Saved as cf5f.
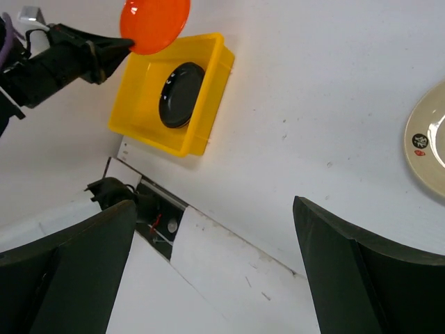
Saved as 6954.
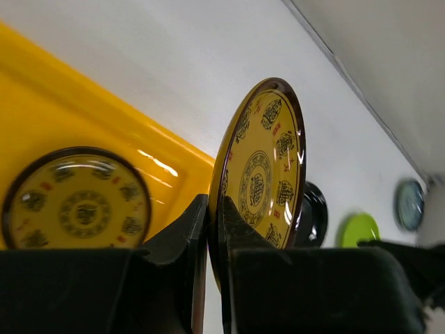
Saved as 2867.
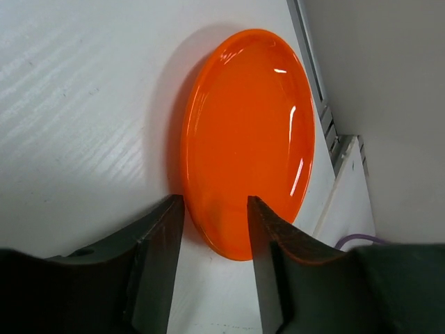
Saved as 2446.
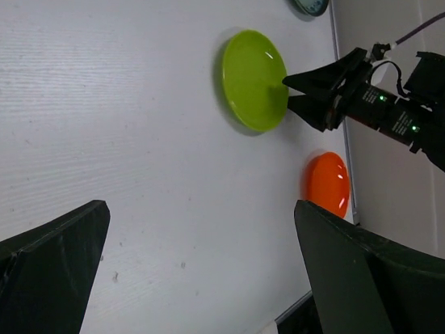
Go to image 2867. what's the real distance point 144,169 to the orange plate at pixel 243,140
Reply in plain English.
The straight-line distance between point 144,169 and the orange plate at pixel 243,140 is 7.4 cm.
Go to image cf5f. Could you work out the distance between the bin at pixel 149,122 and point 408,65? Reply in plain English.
Taking depth into account, the bin at pixel 149,122 and point 408,65 are 57.0 cm apart.
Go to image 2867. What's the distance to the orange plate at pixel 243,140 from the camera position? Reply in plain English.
The range from the camera to the orange plate at pixel 243,140 is 18.2 cm.
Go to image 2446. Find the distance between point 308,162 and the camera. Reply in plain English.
The camera is separated from point 308,162 by 59.8 cm.
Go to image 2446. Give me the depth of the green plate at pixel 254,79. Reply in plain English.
Measured from the camera, the green plate at pixel 254,79 is 49.2 cm away.
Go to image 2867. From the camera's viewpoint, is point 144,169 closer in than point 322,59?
Yep
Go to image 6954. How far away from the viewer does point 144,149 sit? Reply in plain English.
The z-distance from the camera to point 144,149 is 35.2 cm.
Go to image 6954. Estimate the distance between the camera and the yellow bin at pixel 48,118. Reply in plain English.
The depth at the yellow bin at pixel 48,118 is 29.7 cm.
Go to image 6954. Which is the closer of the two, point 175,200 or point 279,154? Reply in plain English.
Between point 175,200 and point 279,154, the one closer to the camera is point 279,154.
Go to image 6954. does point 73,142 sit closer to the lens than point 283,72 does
Yep
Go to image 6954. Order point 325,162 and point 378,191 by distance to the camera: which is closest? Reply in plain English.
In the comparison between point 325,162 and point 378,191, the closer to the camera is point 325,162.
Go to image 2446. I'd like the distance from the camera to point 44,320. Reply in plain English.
The estimated depth of point 44,320 from the camera is 9.0 cm.
